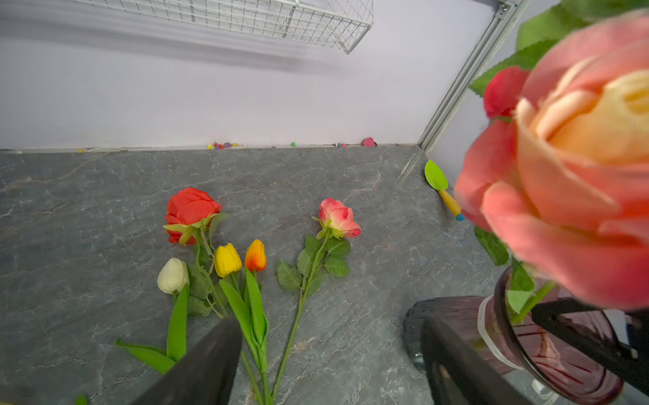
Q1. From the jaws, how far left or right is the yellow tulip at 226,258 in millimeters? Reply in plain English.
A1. To line the gripper up with the yellow tulip at 226,258, it needs to move 149 millimeters left.

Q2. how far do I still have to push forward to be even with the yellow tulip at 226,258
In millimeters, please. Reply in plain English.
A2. Along where the gripper points, the separation between its tips and the yellow tulip at 226,258 is 201 millimeters.

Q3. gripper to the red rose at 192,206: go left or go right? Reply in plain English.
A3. With respect to the fingers, the red rose at 192,206 is located on the left.

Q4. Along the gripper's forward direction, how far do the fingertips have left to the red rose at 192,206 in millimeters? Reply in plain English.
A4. In the pointing direction, the distance still to close between the jaws and the red rose at 192,206 is 251 millimeters.

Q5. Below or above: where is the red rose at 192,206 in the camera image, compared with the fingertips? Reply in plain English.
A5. The red rose at 192,206 appears above the fingertips in the camera image.

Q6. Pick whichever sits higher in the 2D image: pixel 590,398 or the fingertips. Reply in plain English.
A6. In the 2D image, the fingertips appear higher than pixel 590,398.

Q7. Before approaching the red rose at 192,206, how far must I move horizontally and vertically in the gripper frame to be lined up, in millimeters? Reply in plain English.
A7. To line the gripper up with the red rose at 192,206 in its own frame, it should move 210 millimeters left and 80 millimeters down.

